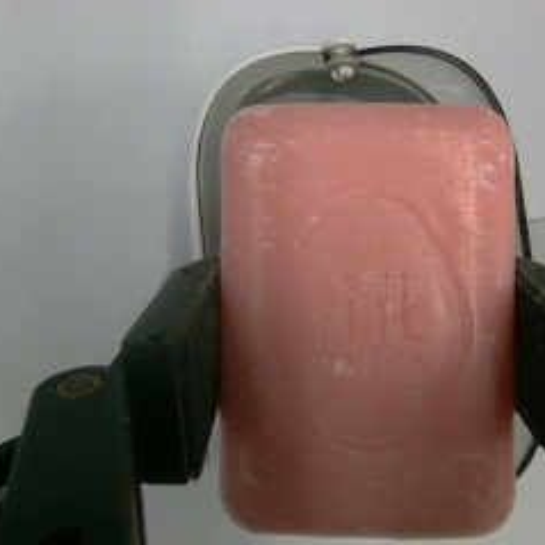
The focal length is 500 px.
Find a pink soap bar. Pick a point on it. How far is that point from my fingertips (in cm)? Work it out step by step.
Where the fingertips would meet: at (359, 299), depth ≈ 11.2 cm
Pink soap bar: at (365, 197), depth ≈ 7.8 cm
Forward = object depth - fingertip depth = 7.8 - 11.2 = -3.4 cm
Right of the fingertips ≈ -0.2 cm
Down from the fingertips ≈ -1.8 cm
Total distance = sqrt(forward^2 + right^2 + down^2) = sqrt((-3.4)^2 + (-0.2)^2 + (-1.8)^2) = 3.9 cm
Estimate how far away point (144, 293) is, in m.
0.167
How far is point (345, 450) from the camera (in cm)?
7.7
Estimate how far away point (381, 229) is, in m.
0.078
